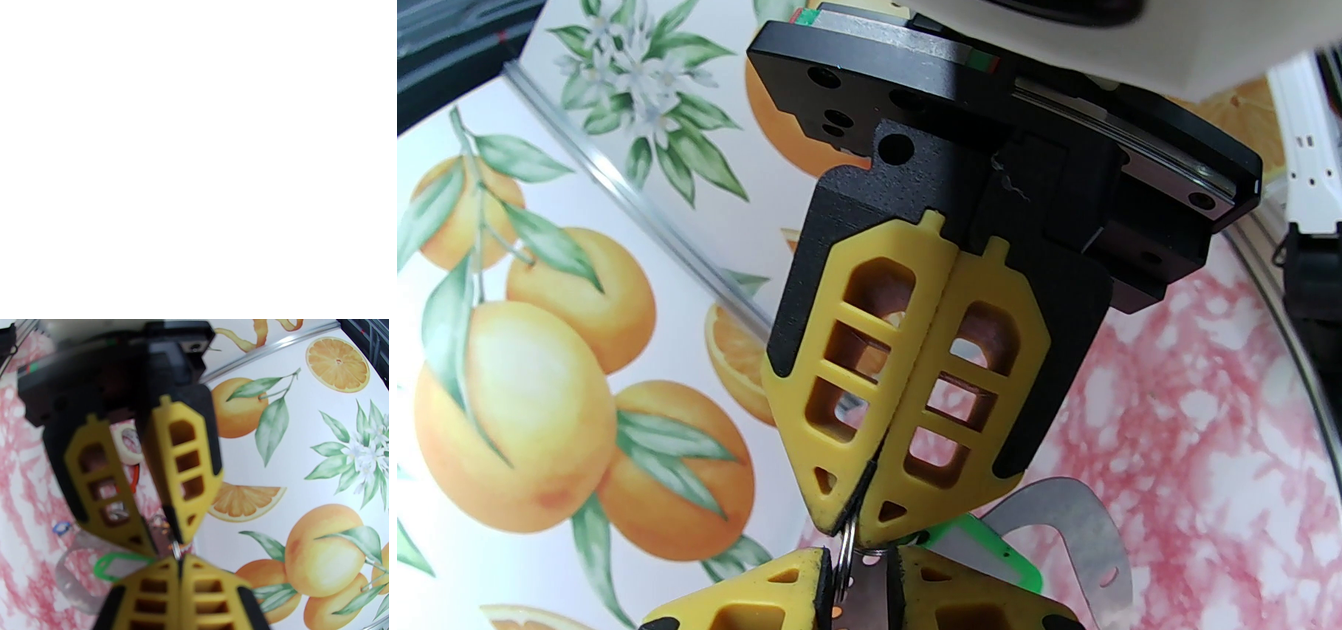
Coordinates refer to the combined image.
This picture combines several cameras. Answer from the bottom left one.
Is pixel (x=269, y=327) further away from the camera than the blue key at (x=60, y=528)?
Yes.
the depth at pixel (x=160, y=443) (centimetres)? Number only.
7.6
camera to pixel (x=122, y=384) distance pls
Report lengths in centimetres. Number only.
8.6
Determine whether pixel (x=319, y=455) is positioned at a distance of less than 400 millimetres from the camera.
No.
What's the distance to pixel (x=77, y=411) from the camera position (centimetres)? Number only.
6.5
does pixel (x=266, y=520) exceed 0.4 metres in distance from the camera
Yes.
